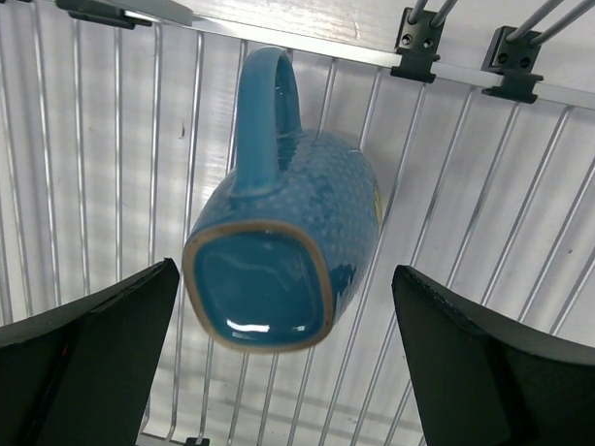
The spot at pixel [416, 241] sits 269mm from the camera.
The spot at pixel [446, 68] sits 165mm from the camera.
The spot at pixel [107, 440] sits 97mm from the camera.
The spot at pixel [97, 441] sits 92mm from the camera.
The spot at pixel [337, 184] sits 148mm from the camera.
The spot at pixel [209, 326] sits 131mm from the camera.
